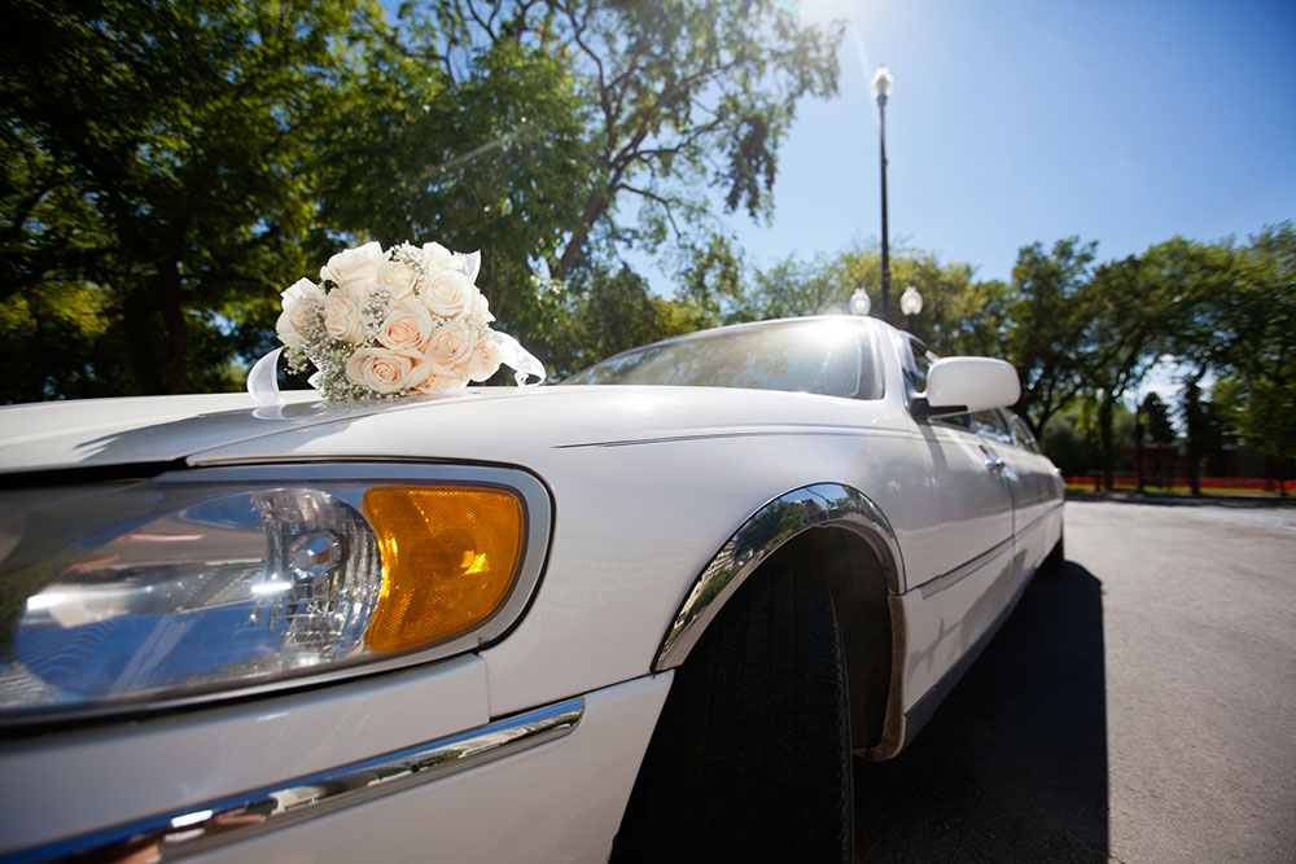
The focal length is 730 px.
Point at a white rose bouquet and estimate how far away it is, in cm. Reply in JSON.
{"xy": [395, 324], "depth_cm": 75.3}
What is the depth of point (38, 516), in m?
0.47
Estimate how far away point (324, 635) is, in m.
0.49
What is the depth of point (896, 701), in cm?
89.3
